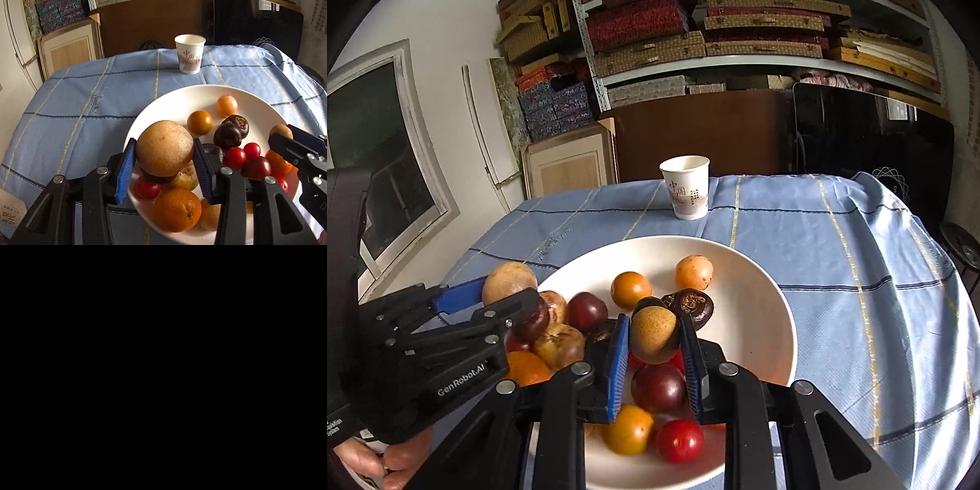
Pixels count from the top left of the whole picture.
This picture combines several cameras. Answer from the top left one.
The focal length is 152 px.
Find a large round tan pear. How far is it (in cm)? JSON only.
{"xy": [164, 148], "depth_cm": 10.1}
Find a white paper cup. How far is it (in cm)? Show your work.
Pixel: (190, 53)
Edge pixels: (177, 53), (203, 53)
Size in the image = 203 - 177 = 26 px
Actual size ~ 6.0 cm
Depth = focal length * actual size / size in the image = 152 * 6.0 / 26 = 35.1 cm
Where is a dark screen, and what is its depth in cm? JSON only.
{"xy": [256, 24], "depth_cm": 90.7}
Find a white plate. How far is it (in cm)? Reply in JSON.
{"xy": [166, 100], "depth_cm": 24.9}
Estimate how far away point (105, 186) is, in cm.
6.8
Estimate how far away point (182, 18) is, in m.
0.99
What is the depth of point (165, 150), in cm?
10.0
